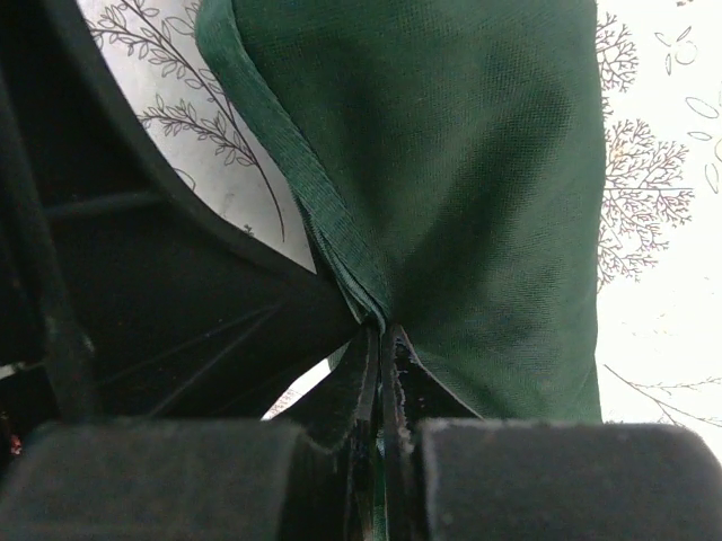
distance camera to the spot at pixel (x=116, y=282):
7.4 centimeters
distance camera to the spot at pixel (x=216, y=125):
13.6 centimeters
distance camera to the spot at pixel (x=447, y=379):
15.5 centimeters
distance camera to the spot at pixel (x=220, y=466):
3.2 centimeters
